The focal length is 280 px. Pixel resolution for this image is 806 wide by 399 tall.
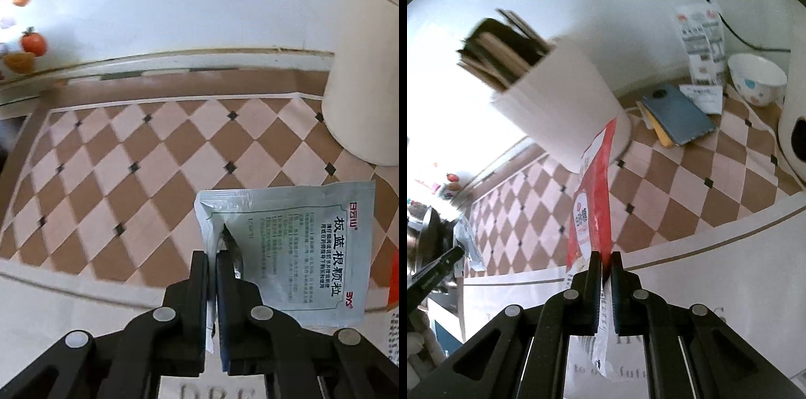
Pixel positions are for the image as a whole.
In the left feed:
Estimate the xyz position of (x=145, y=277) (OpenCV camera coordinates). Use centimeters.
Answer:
(-5.9, 8.5, 29.2)

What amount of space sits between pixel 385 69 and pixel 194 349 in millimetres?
286

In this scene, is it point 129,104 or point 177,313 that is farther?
point 129,104

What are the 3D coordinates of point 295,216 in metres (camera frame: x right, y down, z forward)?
(0.052, 0.010, 0.145)

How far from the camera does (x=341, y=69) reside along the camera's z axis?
0.264 m

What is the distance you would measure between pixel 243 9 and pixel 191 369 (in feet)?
1.338

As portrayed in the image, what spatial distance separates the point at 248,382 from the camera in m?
0.227

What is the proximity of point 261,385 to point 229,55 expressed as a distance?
438mm

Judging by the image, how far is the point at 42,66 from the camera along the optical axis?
1.427 feet

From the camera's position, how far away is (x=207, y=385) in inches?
9.08

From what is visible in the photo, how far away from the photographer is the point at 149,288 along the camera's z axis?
0.286 m

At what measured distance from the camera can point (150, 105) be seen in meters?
0.414

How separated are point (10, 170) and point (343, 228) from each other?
1.566 ft

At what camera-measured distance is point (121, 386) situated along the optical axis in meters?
0.051

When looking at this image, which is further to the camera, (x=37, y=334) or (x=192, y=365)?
(x=37, y=334)

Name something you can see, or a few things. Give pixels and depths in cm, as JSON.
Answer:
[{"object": "silver-grey medicine sachet", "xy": [303, 254], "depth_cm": 13.9}, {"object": "white cylindrical holder", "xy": [395, 80], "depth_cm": 21.0}, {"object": "checkered mat", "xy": [134, 167], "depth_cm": 36.2}]

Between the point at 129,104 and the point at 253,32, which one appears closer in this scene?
the point at 253,32

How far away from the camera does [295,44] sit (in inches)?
14.16
